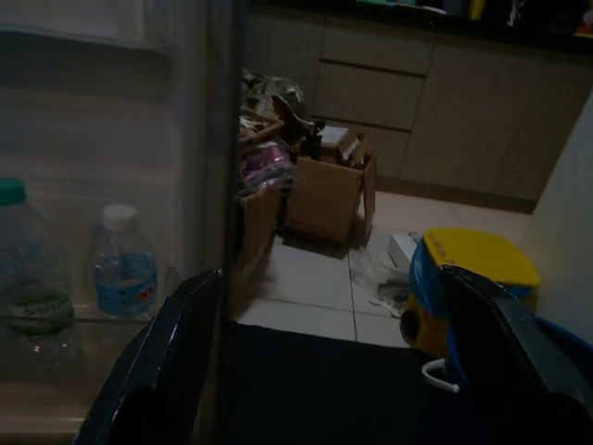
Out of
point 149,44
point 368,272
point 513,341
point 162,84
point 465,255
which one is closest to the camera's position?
point 513,341

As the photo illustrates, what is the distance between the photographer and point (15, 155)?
1.085 feet

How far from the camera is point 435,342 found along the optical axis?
83.9cm

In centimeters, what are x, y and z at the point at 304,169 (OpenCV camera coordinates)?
(2.7, -15.6, 110.1)

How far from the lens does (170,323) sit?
79mm

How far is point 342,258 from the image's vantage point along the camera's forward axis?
3.674ft

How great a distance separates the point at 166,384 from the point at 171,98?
0.891 ft

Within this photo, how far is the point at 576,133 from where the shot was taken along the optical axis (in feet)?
2.542

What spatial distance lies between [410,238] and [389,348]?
1.254 feet

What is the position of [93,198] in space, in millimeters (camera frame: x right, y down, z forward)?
(-182, -22, 339)

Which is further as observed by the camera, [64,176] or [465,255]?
[465,255]

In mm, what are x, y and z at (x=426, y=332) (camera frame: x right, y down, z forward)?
(294, 244, 843)

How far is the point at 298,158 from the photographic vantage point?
1104mm

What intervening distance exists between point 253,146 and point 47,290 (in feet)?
2.023

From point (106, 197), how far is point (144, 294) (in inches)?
3.66

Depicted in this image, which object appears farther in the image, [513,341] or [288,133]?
[288,133]

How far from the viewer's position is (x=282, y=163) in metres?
0.889

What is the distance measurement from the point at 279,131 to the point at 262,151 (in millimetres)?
153

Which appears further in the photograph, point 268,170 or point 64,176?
point 268,170

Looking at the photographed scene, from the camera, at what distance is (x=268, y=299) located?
37.45 inches

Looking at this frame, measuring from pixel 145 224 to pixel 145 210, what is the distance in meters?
0.012

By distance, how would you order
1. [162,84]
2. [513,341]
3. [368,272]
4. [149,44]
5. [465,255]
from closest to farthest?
[513,341] → [149,44] → [162,84] → [465,255] → [368,272]

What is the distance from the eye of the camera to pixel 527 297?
0.782 m
